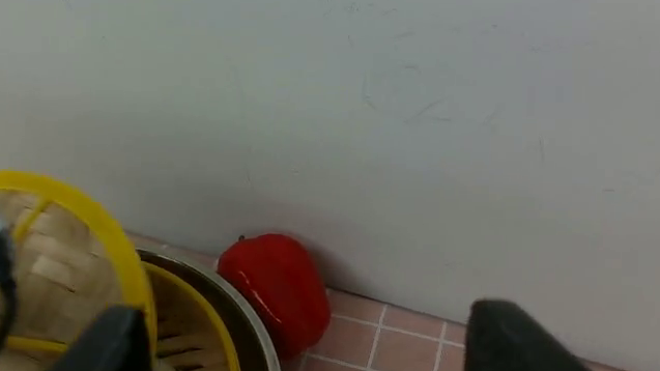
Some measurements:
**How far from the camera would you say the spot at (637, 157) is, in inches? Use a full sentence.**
In camera coordinates, the spot at (637, 157) has a depth of 23.0 inches.

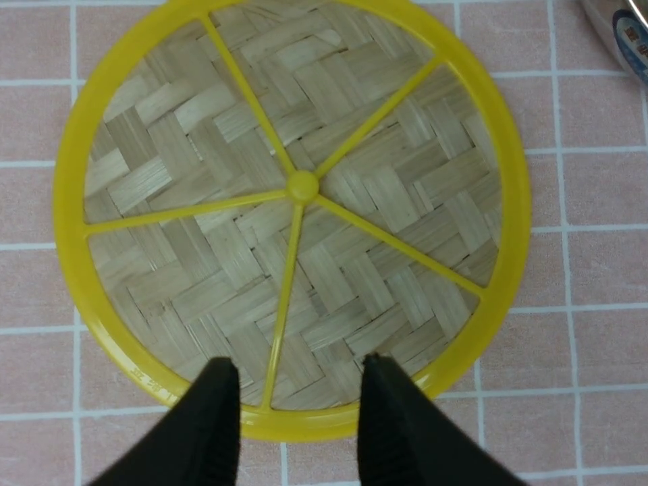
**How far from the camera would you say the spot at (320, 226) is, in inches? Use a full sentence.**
In camera coordinates, the spot at (320, 226) has a depth of 10.7 inches.

